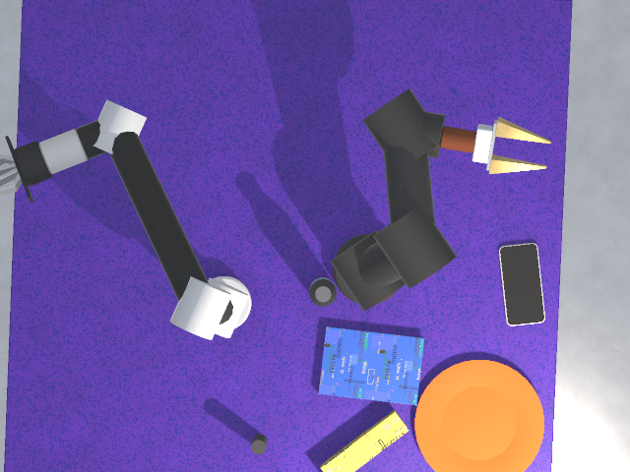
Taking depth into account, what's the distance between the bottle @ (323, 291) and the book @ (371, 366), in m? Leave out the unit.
0.23
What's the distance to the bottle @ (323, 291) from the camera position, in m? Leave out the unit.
3.28
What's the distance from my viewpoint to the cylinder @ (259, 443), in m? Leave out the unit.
3.35
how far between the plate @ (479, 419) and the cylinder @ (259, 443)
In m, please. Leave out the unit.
0.44
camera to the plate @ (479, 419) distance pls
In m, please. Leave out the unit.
3.43
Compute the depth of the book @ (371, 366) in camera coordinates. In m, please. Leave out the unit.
3.42
